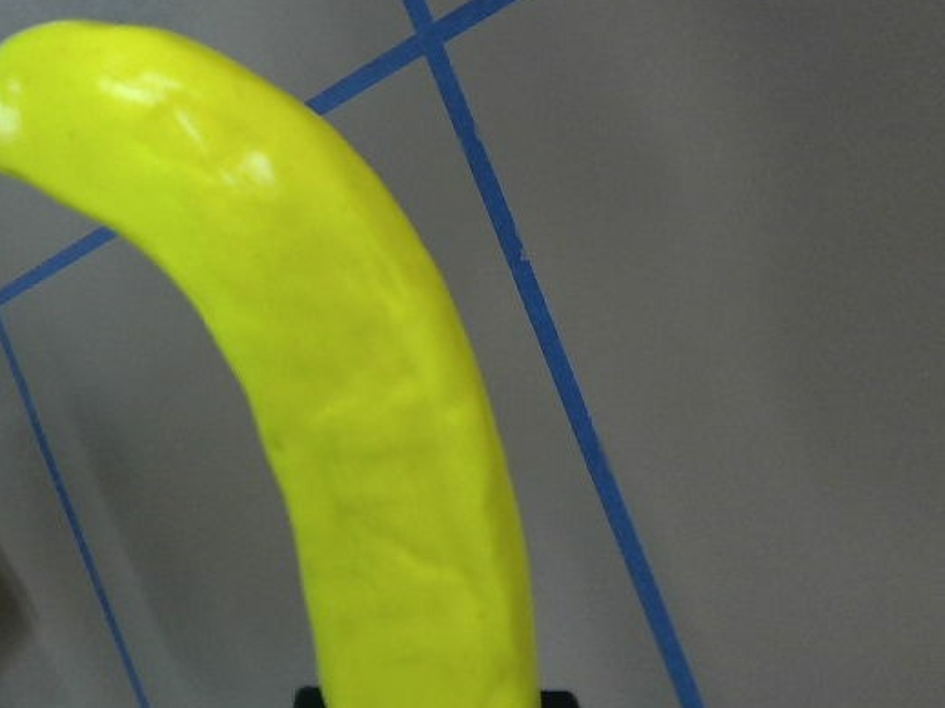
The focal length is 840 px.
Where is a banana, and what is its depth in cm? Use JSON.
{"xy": [133, 124], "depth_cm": 12.1}
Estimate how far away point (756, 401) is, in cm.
32.3
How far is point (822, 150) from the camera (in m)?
0.293
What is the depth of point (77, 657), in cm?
63.8
